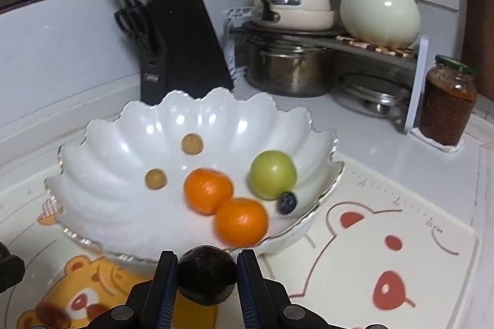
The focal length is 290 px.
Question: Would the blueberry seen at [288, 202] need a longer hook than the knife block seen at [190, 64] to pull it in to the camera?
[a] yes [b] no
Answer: b

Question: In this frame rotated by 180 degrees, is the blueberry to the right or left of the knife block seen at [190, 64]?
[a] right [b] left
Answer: b

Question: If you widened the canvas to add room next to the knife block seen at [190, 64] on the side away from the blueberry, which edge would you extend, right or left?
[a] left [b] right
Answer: a

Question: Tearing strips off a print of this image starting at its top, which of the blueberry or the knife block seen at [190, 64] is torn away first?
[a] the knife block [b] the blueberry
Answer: a

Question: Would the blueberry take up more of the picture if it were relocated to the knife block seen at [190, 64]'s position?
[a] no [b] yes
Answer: a

